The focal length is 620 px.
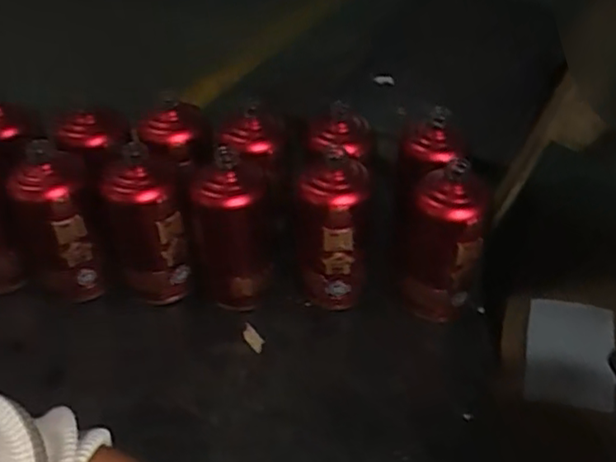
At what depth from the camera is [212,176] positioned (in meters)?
0.632

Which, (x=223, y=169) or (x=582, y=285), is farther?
(x=582, y=285)

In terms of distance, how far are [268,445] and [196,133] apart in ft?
1.152

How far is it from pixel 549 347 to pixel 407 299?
1.834ft

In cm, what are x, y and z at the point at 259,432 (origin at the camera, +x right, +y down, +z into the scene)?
(-4.7, 19.6, 60.9)

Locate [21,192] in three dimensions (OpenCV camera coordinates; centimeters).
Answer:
(-29.7, -4.0, 65.7)

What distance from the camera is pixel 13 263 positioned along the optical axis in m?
0.705

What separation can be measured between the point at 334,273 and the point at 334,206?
8.4cm

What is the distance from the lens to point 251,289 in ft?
2.279

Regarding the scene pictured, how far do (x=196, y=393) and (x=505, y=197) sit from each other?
2.065 feet

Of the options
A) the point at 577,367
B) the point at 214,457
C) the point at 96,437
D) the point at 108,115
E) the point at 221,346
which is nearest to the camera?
the point at 96,437

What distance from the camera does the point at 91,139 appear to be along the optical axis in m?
0.729

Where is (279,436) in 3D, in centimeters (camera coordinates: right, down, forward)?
(-2.8, 20.0, 60.8)

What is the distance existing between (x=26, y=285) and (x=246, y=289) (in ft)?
0.834

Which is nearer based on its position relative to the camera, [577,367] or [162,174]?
[162,174]

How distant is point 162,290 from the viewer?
0.714 metres

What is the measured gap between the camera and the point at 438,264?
2.042 feet

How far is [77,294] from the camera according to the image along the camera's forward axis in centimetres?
72.5

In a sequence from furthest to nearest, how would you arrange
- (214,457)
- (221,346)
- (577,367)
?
(577,367) → (221,346) → (214,457)

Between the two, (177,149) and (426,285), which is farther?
(177,149)

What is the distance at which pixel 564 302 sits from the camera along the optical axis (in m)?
1.144

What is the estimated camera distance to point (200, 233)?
2.199 feet

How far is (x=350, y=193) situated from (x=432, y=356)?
0.607 feet
